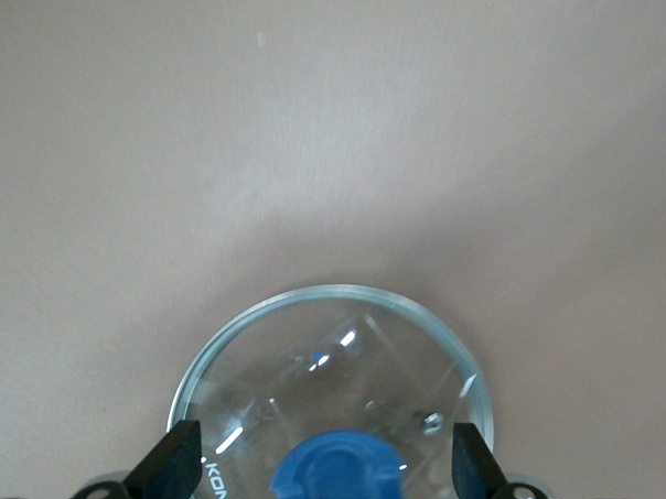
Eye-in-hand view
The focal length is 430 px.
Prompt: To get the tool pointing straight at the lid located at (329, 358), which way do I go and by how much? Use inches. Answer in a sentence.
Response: Along its own axes, the gripper should go toward the lid located at (329, 358) by 0.2 in left and 0.4 in up.

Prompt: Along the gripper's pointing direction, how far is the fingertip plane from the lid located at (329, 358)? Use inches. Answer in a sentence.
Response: The approach-axis offset between the TCP and the lid located at (329, 358) is 2.3 in.

